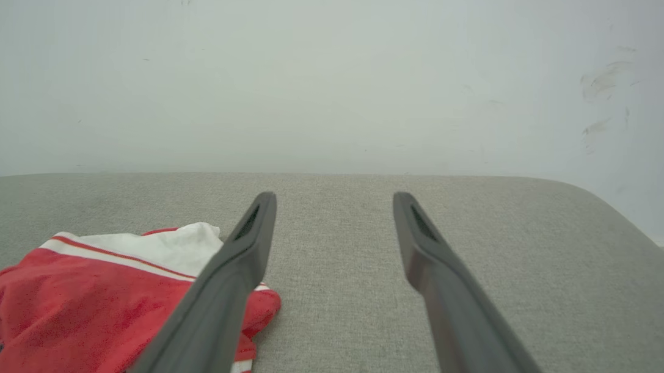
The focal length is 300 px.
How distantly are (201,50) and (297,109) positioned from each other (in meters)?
0.20

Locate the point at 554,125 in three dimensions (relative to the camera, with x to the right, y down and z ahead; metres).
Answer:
(0.417, -0.115, 0.552)

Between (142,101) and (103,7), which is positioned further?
(142,101)

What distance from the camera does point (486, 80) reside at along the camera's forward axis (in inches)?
20.49

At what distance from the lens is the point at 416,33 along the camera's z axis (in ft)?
1.61

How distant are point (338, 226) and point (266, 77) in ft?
1.13

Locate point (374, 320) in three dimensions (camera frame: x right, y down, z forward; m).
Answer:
(0.034, 0.108, 0.240)

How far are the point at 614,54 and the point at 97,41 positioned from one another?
917mm

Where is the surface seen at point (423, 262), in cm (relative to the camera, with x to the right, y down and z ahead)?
(2.4, 2.1, 8.1)

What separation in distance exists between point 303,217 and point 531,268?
0.791 feet

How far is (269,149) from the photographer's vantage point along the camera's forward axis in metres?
0.62

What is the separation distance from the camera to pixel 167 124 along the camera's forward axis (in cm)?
61.2

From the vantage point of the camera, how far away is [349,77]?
0.54m

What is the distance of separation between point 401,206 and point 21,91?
0.88 m

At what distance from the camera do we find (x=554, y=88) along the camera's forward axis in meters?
0.52

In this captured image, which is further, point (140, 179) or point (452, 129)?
point (452, 129)

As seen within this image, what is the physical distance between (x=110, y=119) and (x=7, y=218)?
0.991 ft

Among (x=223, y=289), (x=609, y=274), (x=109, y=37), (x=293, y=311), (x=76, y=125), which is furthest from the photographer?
(x=76, y=125)

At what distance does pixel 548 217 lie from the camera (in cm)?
35.6

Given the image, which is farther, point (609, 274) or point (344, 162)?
point (344, 162)

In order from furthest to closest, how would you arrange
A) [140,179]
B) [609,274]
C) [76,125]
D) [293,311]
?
[76,125] → [140,179] → [609,274] → [293,311]

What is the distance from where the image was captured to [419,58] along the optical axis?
1.675 feet

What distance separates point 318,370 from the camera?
0.21 metres
